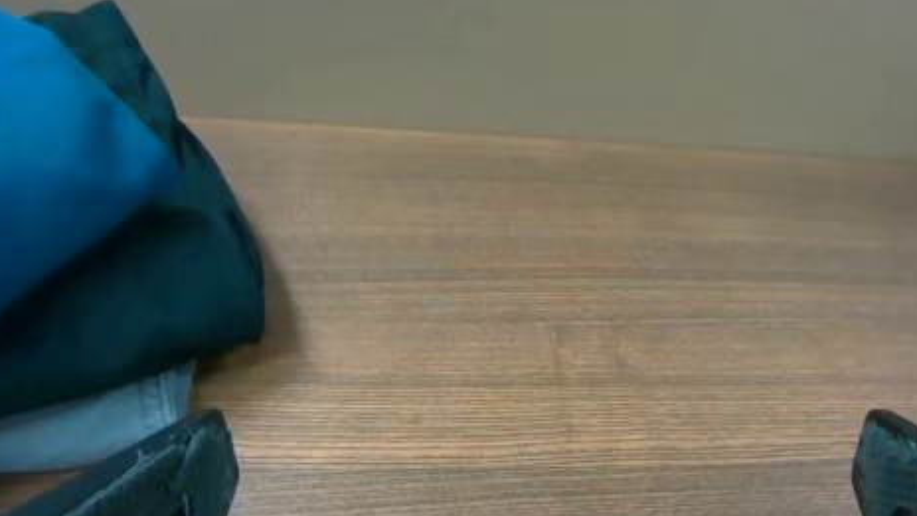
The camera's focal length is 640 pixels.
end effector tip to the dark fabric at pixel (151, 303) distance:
9.8 in
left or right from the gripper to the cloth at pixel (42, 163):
left
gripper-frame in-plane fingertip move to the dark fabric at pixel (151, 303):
6.8 in to the left; 3.3 in down
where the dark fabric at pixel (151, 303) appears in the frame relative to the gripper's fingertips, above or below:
above
